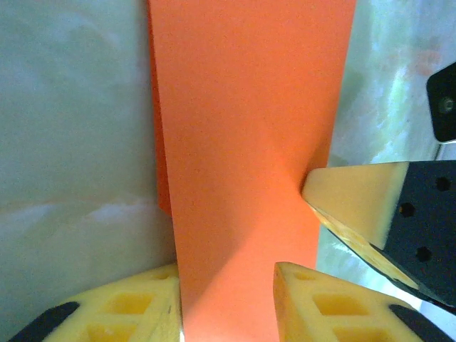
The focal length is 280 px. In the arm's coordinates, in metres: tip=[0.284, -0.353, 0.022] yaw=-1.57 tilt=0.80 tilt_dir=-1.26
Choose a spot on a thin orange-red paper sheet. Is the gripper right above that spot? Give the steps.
Thin orange-red paper sheet: pixel (249, 70)
Spot straight below the gripper: (221, 252)
Gap right in the image: about 0.013 m
Gap up in the image: about 0.061 m
Image right, in the arm's axes = (cos(yaw), sin(yaw)) = (cos(-1.57), sin(-1.57)) = (0.001, -1.000)
Image up, in the arm's axes = (-sin(yaw), cos(yaw)) = (1.000, 0.001)
Move = gap right * image right + gap up * image up = 0.013 * (0.001, -1.000) + 0.061 * (1.000, 0.001) = (0.061, -0.013) m
Goal = tip + move = (0.284, -0.353) + (0.061, -0.013) = (0.345, -0.366) m
Length of the move = sqrt(0.061^2 + (-0.013)^2) = 0.062 m
Lined up (within 0.02 m)? 0.062 >= 0.02, so no
